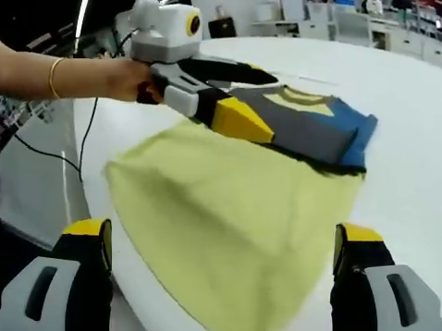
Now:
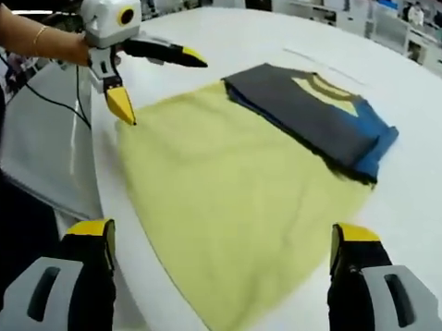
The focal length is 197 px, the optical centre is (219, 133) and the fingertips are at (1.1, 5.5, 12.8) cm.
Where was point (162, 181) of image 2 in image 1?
[156, 213]
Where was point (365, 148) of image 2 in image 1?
[346, 142]
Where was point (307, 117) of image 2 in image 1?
[284, 128]
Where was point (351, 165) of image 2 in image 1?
[336, 162]
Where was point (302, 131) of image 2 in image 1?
[282, 142]
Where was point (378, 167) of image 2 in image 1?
[364, 156]
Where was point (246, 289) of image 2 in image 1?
[256, 301]
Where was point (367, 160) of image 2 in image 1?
[351, 152]
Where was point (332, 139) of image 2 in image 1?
[312, 142]
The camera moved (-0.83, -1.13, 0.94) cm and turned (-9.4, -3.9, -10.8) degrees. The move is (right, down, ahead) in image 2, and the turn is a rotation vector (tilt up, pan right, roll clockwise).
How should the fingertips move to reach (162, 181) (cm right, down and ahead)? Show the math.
In image 1: (156, 213)
Lens distortion: too large to triangulate
Estimated depth ≈ 23.9 cm
Right of the camera ≈ -7.3 cm
Down from the camera ≈ 6.1 cm
From the fingertips = (right, down, depth) − fingertips = (-7.3, 6.1, 23.9) − (1.1, 5.5, 12.8) = (-8.4, 0.6, 11.1) cm
Between the fingers? no
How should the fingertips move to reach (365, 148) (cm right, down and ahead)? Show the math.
In image 1: (346, 142)
Lens distortion: too large to triangulate
Estimated depth ≈ 22.7 cm
Right of the camera ≈ 21.2 cm
Down from the camera ≈ 2.1 cm
From the fingertips = (right, down, depth) − fingertips = (21.2, 2.1, 22.7) − (1.1, 5.5, 12.8) = (20.1, -3.4, 9.9) cm
Between the fingers? no
